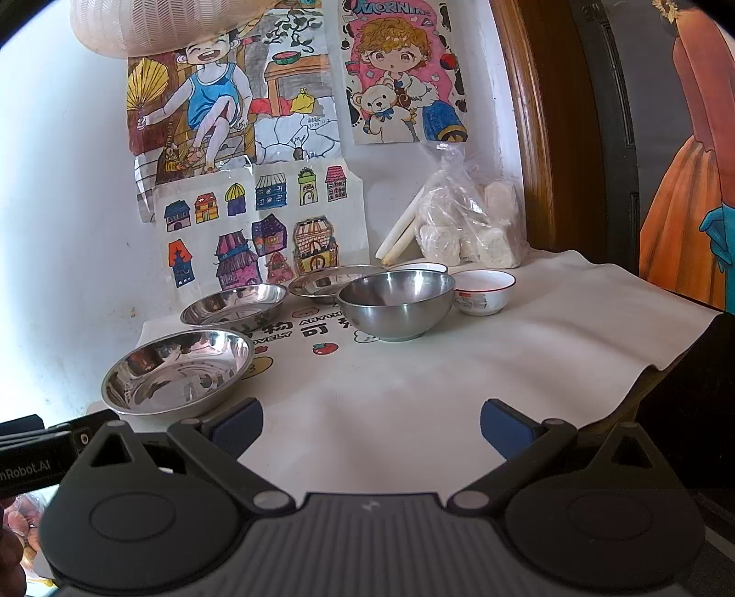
1. Tell me whether point 157,373 is closer to the camera than point 548,112.
Yes.
2. Tell me how far it is between point 558,448 and point 602,370. Give it in cm.
Estimated: 21.1 cm.
3. Which of point 159,151 and point 558,448 is the camera farther from?
The more distant is point 159,151.
4. How far is point 548,112 to point 157,373? Give it in cm.
Roughly 76.8 cm in a straight line.
